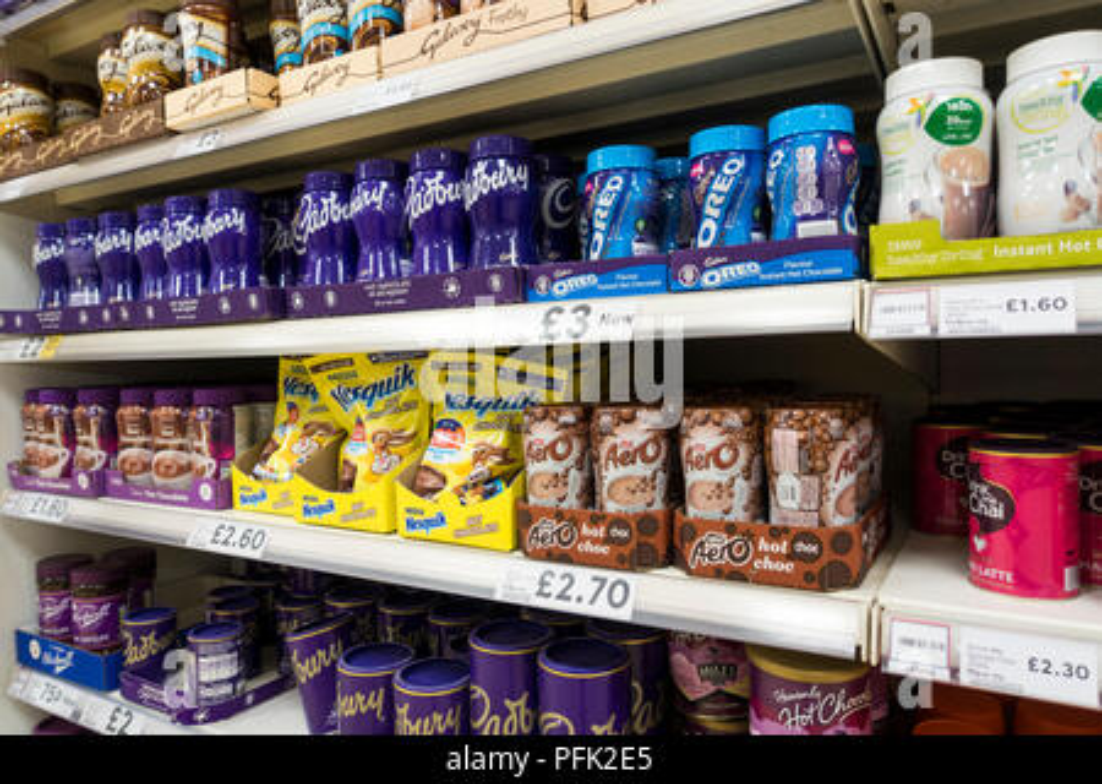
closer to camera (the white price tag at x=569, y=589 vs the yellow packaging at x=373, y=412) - the white price tag
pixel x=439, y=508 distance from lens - 81.3 cm
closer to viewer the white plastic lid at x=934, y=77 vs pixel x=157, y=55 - the white plastic lid at x=934, y=77
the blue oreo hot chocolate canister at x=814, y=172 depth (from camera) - 67.1 cm
